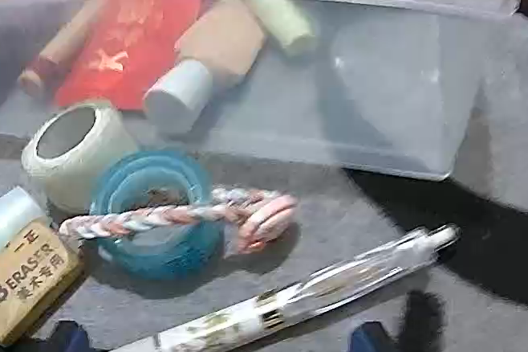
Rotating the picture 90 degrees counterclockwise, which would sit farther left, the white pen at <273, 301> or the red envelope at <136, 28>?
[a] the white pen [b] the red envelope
[b] the red envelope
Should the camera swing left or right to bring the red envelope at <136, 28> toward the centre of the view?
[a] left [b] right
[a] left
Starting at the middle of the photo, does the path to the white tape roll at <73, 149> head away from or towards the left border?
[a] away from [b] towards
[b] towards
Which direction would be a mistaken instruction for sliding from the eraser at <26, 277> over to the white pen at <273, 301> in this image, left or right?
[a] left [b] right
[a] left
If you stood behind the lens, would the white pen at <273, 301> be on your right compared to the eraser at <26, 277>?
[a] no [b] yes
[b] yes
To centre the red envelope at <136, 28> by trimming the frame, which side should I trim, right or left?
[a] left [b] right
[b] right
